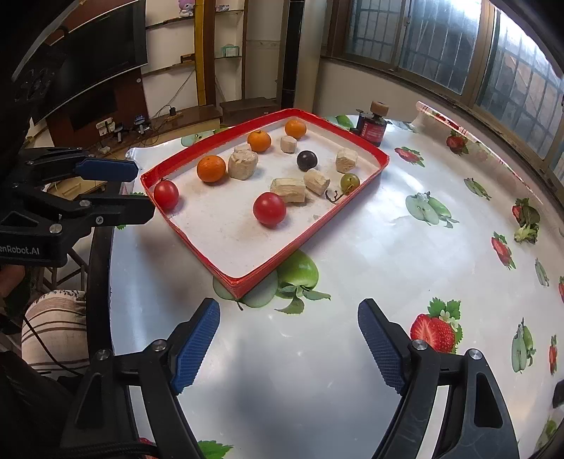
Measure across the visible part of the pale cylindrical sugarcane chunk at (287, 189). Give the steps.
Actual size ≈ 2.6 cm
Edges: (287, 178), (287, 202)
Size in the image = 202 - 178 = 24 px
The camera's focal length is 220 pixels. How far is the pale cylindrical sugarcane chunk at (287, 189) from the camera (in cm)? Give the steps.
Depth = focal length * actual size / size in the image = 220 * 2.6 / 24 = 23.8 cm
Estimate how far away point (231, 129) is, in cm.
28.7
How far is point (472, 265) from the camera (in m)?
0.21
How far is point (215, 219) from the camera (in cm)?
21.9
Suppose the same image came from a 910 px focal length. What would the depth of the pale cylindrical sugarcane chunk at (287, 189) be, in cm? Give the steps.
Depth = focal length * actual size / size in the image = 910 * 2.6 / 24 = 98.6 cm
